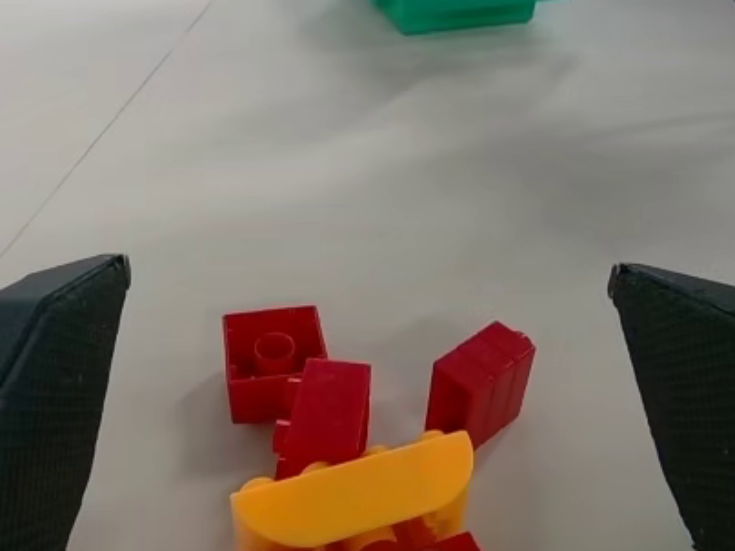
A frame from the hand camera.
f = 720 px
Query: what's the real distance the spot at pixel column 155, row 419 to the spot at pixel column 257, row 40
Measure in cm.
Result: roughly 33.5 centimetres
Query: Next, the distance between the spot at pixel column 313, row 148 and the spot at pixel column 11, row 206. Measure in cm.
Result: It comes to 14.5 centimetres.
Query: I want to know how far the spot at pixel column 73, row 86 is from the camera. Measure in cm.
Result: It's about 41.8 centimetres away.
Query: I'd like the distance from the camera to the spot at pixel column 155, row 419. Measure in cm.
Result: I'd estimate 21.7 centimetres.
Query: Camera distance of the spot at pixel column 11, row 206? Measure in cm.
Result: Around 31.4 centimetres.
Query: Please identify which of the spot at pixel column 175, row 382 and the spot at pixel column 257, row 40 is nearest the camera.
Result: The spot at pixel column 175, row 382, I think.
